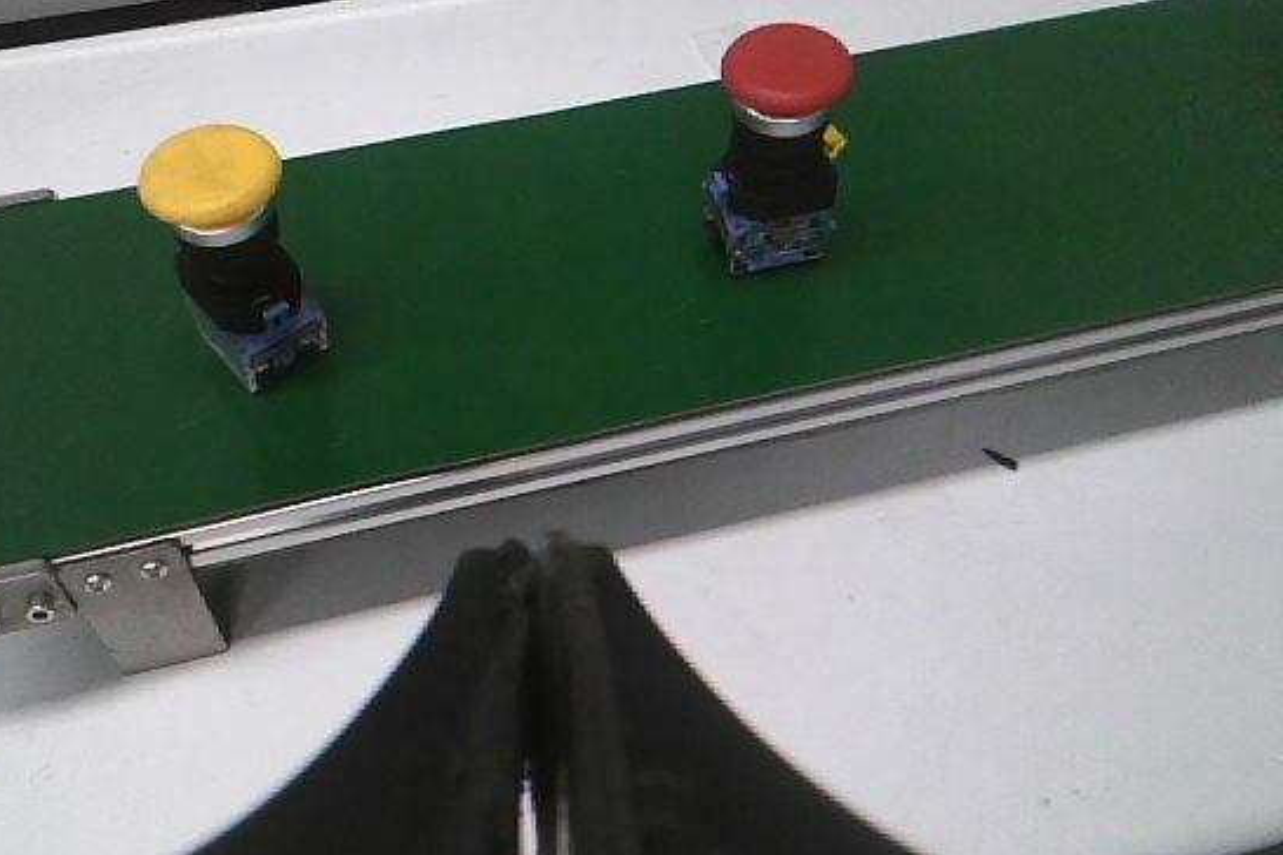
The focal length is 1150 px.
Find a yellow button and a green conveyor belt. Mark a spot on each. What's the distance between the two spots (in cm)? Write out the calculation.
Yellow button: pixel (210, 174), depth: about 30.4 cm
Green conveyor belt: pixel (22, 400), depth: about 35.5 cm
Difference in the image plane: about 9.4 cm
Depth difference = 35.5 - 30.4 = 5.1 cm
Distance = sqrt(difference in the image plane^2 + depth difference^2) = sqrt(9.4^2 + 5.1^2) = 10.7 cm
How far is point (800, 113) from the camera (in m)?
0.328
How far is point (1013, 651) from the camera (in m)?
0.369
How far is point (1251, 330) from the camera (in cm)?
38.5
